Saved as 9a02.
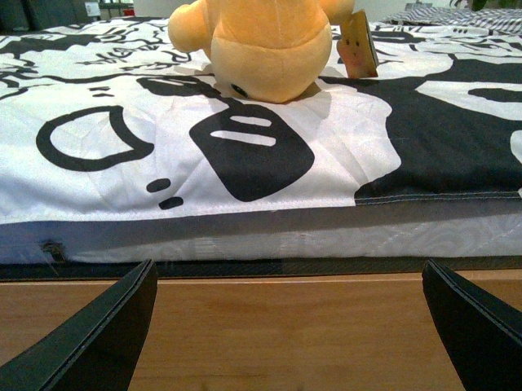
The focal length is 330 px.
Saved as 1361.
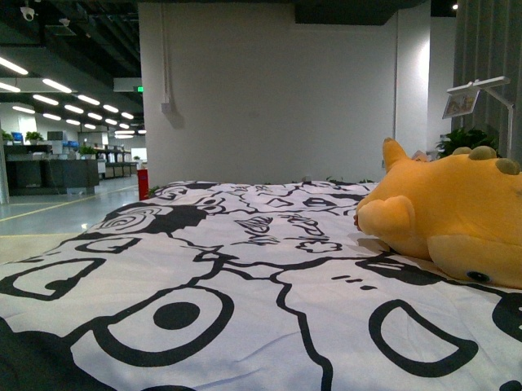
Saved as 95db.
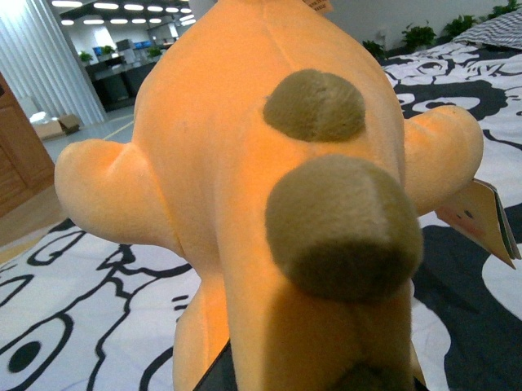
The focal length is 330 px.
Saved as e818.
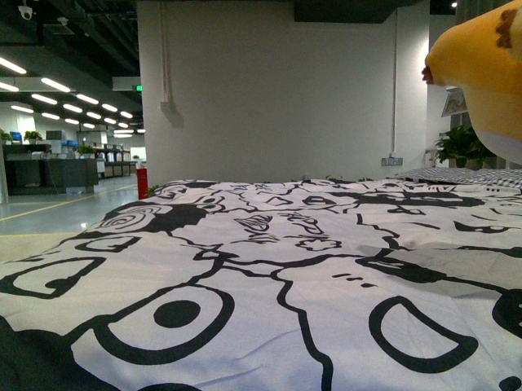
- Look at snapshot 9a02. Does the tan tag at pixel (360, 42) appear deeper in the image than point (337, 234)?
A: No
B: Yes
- B
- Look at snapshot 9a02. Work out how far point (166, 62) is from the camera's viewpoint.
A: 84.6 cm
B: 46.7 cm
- B
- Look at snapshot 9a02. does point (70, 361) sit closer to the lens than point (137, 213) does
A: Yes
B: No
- A
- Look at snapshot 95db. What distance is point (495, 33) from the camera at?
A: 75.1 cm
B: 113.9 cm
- B
